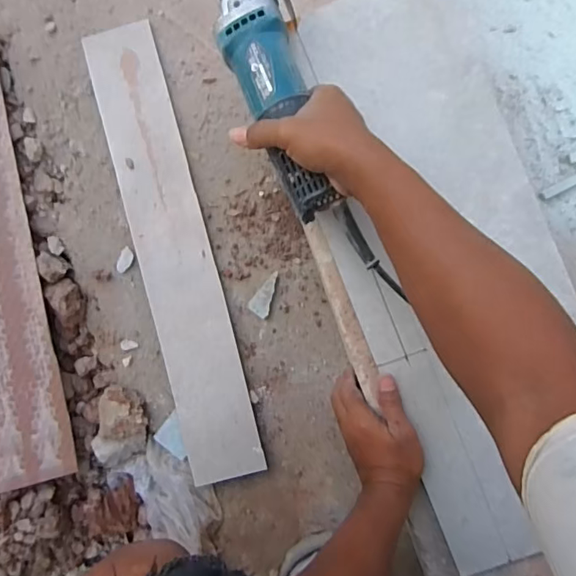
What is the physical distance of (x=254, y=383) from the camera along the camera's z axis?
623 millimetres

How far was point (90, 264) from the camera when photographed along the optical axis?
25.24 inches

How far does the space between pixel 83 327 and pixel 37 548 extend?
0.28 meters

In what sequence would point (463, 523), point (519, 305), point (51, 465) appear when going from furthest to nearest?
point (51, 465) > point (463, 523) > point (519, 305)

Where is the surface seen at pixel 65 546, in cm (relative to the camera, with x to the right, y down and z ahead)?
(-28.0, 32.4, 59.0)

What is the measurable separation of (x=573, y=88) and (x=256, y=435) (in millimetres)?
575

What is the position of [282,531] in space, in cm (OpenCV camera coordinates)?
(-0.8, 31.6, 62.4)

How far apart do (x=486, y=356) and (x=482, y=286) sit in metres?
0.04

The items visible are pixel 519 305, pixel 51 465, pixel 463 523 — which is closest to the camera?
pixel 519 305

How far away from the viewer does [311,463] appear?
624 millimetres

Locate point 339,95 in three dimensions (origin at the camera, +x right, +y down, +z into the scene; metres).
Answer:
(0.044, -0.167, 0.429)

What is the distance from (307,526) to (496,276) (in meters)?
0.45

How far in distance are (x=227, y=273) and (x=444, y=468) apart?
33.9 centimetres

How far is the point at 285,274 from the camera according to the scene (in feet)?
2.05

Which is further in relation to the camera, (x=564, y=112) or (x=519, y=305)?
(x=564, y=112)

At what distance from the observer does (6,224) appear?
0.60 m

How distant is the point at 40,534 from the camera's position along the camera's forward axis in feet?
1.88

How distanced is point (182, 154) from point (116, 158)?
3.44 inches

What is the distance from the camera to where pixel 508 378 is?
30.0cm

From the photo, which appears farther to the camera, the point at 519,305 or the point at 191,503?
the point at 191,503

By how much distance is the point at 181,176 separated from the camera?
62.5cm

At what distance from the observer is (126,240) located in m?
0.64

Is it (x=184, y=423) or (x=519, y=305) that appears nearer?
(x=519, y=305)
